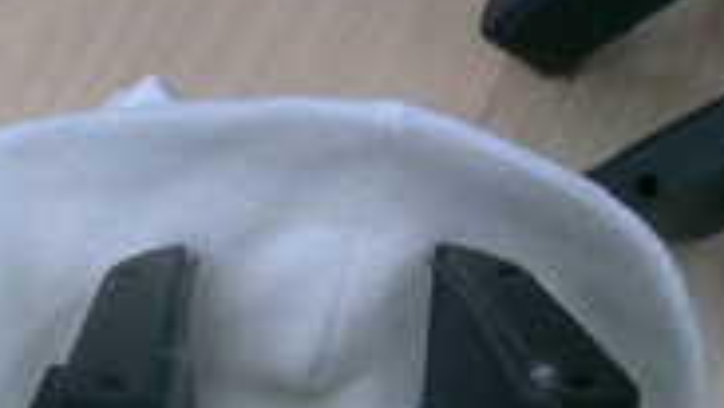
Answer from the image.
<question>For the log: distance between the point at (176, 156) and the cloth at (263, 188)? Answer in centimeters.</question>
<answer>1.0 centimeters or so.</answer>
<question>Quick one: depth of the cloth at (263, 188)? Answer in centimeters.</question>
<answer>It's about 8.9 centimeters away.</answer>
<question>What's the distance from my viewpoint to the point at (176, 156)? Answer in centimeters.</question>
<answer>Depth: 8.8 centimeters.</answer>
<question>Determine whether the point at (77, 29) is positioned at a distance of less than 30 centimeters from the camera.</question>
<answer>Yes.</answer>
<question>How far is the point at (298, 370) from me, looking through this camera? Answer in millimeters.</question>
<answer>Roughly 94 millimeters from the viewpoint.</answer>
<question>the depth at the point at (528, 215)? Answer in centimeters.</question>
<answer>Depth: 9.1 centimeters.</answer>
